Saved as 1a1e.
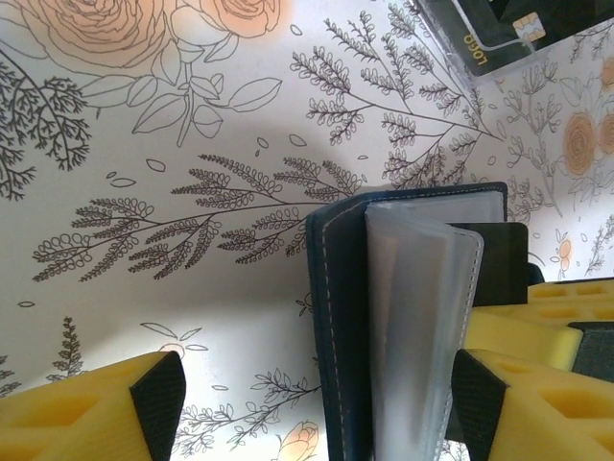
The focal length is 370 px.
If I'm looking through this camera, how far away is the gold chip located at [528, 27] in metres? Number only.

0.143

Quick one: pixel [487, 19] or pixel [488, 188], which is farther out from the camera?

pixel [488, 188]

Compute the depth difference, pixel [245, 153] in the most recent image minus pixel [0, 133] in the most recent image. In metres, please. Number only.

0.032

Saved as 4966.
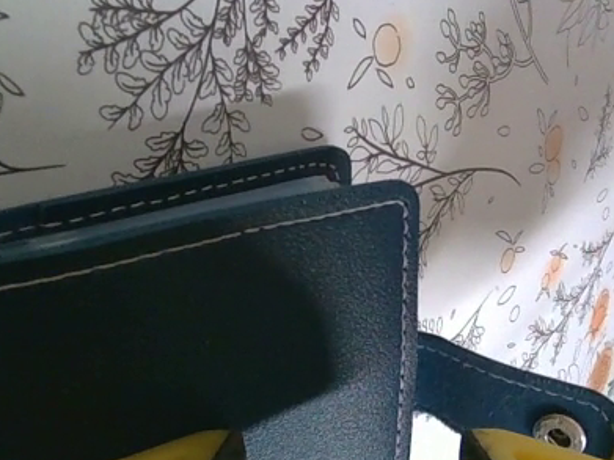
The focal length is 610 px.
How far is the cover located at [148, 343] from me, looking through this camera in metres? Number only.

0.081

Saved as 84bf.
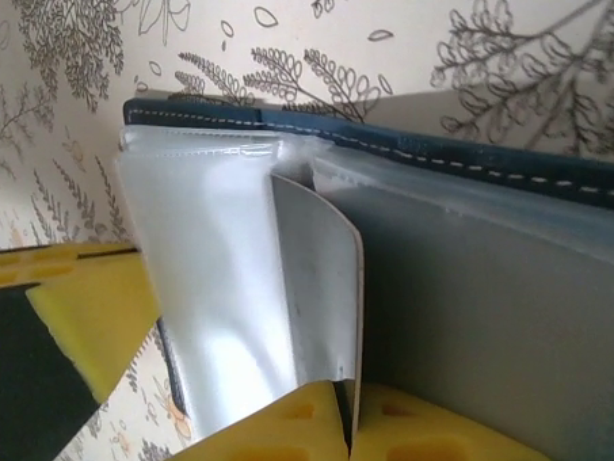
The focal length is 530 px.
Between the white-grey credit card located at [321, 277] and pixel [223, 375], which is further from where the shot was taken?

pixel [223, 375]

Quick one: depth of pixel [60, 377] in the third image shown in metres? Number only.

0.136

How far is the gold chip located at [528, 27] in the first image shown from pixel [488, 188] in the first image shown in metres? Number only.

0.068

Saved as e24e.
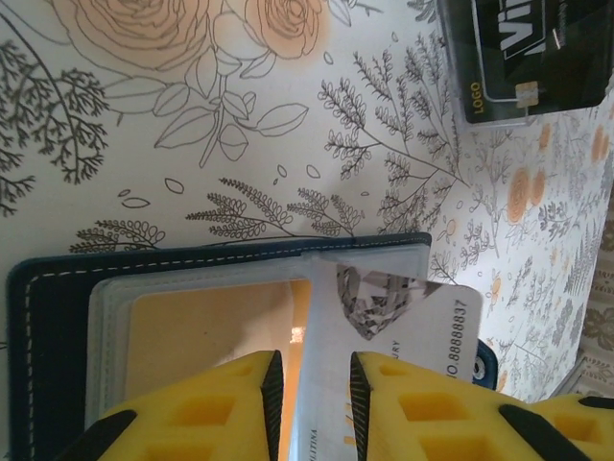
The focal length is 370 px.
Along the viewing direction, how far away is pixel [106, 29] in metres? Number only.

0.079

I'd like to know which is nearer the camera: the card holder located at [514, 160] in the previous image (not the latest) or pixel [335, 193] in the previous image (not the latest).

card holder located at [514, 160] in the previous image (not the latest)

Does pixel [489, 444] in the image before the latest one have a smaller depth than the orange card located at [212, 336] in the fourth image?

yep

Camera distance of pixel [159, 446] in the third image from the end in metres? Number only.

0.086

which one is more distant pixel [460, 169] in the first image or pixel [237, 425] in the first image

pixel [460, 169] in the first image

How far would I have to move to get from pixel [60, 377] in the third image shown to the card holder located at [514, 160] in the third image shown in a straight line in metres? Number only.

0.119

